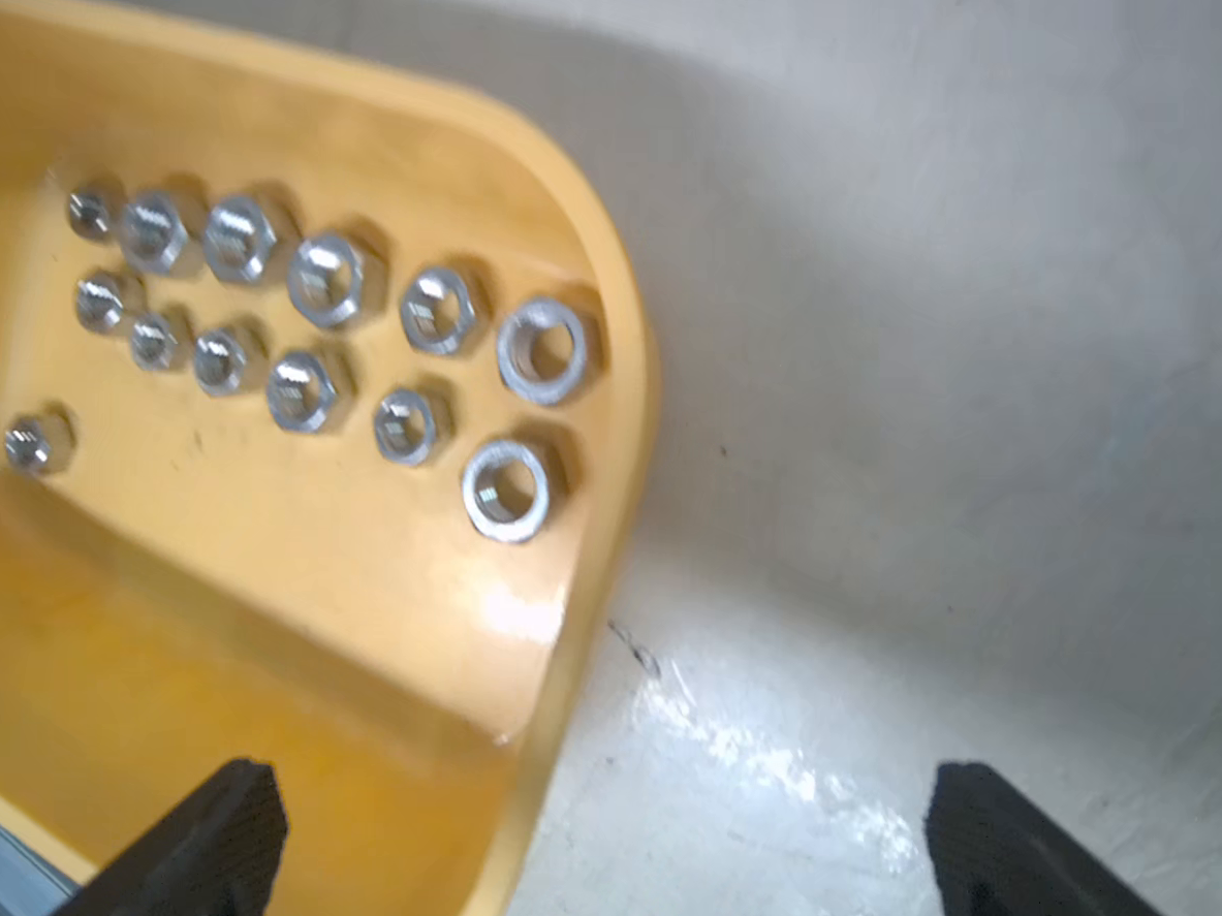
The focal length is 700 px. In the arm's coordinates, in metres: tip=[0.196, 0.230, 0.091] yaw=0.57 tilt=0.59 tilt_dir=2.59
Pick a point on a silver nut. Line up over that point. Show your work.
Silver nut: at (337, 270)
Where the gripper would land: (701, 652)
Error right in the image: about -0.106 m
Error up in the image: about 0.096 m
Image right, in the arm's axes = (cos(yaw), sin(yaw)) = (cos(0.57), sin(0.57)) = (0.842, 0.540)
Image up, in the arm's axes = (-sin(yaw), cos(yaw)) = (-0.540, 0.842)
Move = error right * image right + error up * image up = -0.106 * (0.842, 0.540) + 0.096 * (-0.540, 0.842) = (-0.141, 0.024) m
Goal = tip + move = (0.196, 0.230) + (-0.141, 0.024) = (0.055, 0.254) m
Length of the move = sqrt((-0.141)^2 + 0.024^2) = 0.143 m
Lined up already (within 0.02 m)? 0.143 >= 0.02, so no
